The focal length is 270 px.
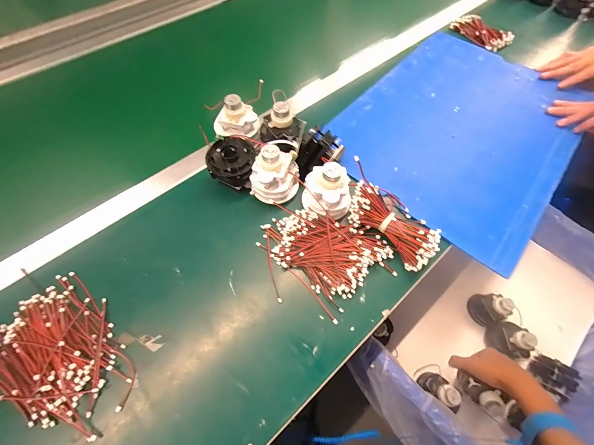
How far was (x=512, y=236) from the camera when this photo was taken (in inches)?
14.95

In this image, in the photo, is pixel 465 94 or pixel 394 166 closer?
pixel 394 166

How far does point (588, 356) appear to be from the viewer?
0.541m

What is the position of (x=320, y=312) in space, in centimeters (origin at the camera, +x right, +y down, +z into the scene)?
(3.0, 11.3, 33.4)

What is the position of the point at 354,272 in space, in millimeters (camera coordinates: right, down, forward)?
(72, 64, 335)

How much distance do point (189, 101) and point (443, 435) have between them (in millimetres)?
1090

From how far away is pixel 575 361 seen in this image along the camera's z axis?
56.2 centimetres

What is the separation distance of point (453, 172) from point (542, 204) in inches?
5.34

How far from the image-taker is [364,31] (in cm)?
108.0

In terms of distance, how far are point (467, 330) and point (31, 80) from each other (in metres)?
1.019

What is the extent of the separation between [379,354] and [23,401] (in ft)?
1.527

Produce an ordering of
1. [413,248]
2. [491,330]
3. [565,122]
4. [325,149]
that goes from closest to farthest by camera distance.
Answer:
[413,248] < [325,149] < [565,122] < [491,330]

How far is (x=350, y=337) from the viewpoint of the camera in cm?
32.0

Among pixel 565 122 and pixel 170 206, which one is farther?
pixel 565 122

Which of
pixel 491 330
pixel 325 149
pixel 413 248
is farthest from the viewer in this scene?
pixel 491 330

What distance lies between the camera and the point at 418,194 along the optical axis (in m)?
0.412

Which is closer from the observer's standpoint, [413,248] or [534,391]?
[413,248]

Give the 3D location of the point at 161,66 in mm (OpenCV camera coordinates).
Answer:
(-381, -438, 743)

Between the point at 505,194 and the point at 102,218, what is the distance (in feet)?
2.033

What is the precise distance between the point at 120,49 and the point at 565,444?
1.006 meters

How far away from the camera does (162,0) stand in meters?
0.666

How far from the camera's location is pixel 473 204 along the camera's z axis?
1.345 ft

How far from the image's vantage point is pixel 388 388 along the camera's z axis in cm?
44.7
